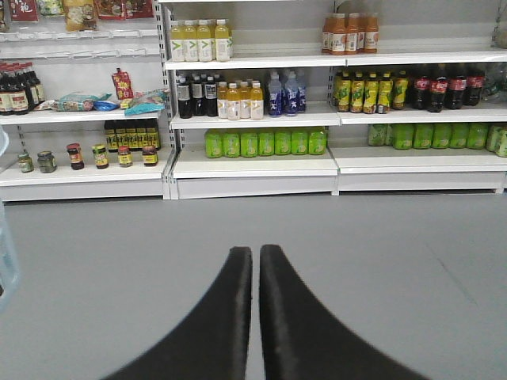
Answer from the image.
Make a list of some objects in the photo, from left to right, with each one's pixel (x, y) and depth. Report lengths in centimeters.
small glass jar: [25, 163]; 213.7 cm
small glass jar: [46, 161]; 211.0 cm
small glass jar: [74, 150]; 210.8 cm
small glass jar: [99, 151]; 211.8 cm
red snack bag: [121, 79]; 222.1 cm
small glass jar: [124, 156]; 214.9 cm
small glass jar: [149, 154]; 214.2 cm
green soda can: [213, 138]; 218.2 cm
green soda can: [230, 138]; 217.3 cm
green soda can: [249, 142]; 218.6 cm
green soda can: [266, 137]; 219.1 cm
green soda can: [283, 137]; 219.1 cm
teal snack bag: [299, 136]; 219.1 cm
teal snack bag: [318, 136]; 219.1 cm
green soda can: [376, 136]; 230.8 cm
green soda can: [403, 134]; 223.9 cm
green soda can: [423, 132]; 222.9 cm
green soda can: [442, 133]; 222.8 cm
green soda can: [459, 131]; 223.6 cm
green soda can: [477, 138]; 224.5 cm

